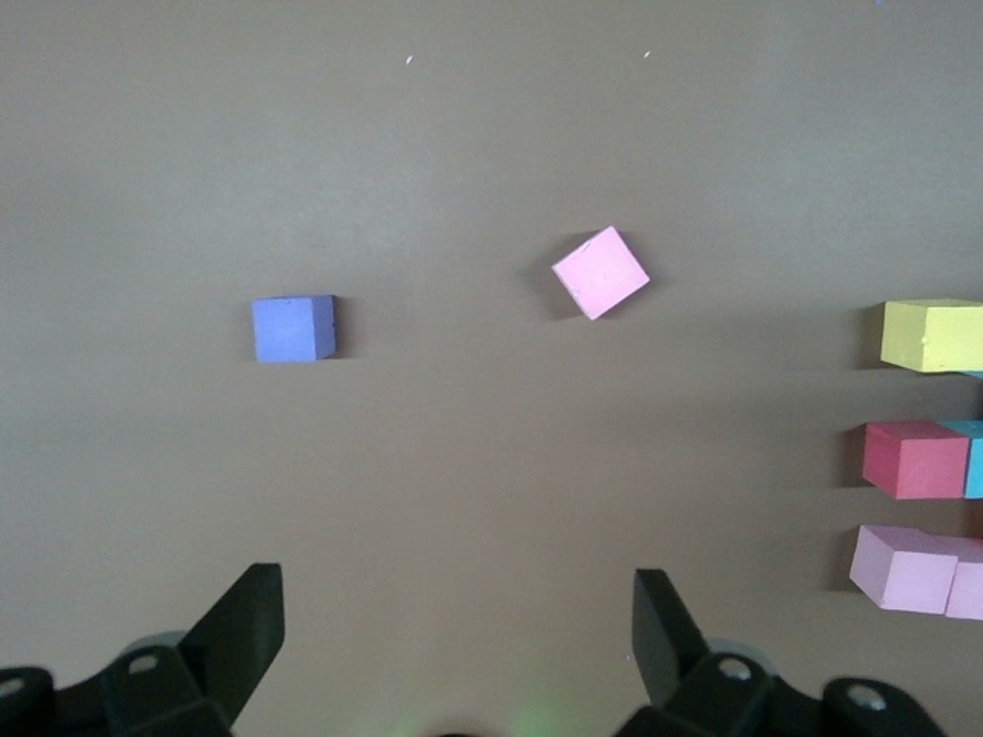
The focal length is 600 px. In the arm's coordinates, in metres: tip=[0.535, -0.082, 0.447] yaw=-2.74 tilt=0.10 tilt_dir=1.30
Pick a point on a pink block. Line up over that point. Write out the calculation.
Pink block: pixel (602, 272)
Going straight down, the gripper lands at: (514, 361)
Gap right in the image ≈ 0.082 m
Gap up in the image ≈ 0.088 m
Image right, in the arm's axes = (cos(yaw), sin(yaw)) = (cos(-2.74), sin(-2.74)) = (-0.920, -0.391)
Image up, in the arm's axes = (-sin(yaw), cos(yaw)) = (0.391, -0.920)
Move = gap right · image right + gap up · image up = 0.082 · (-0.920, -0.391) + 0.088 · (0.391, -0.920) = (-0.041, -0.113) m
Goal = tip + move = (0.535, -0.082) + (-0.041, -0.113) = (0.494, -0.195) m
Length of the move = √((-0.041)² + (-0.113)²) = 0.120 m
Lined up already (within 0.02 m)? 0.120 ≥ 0.02, so no
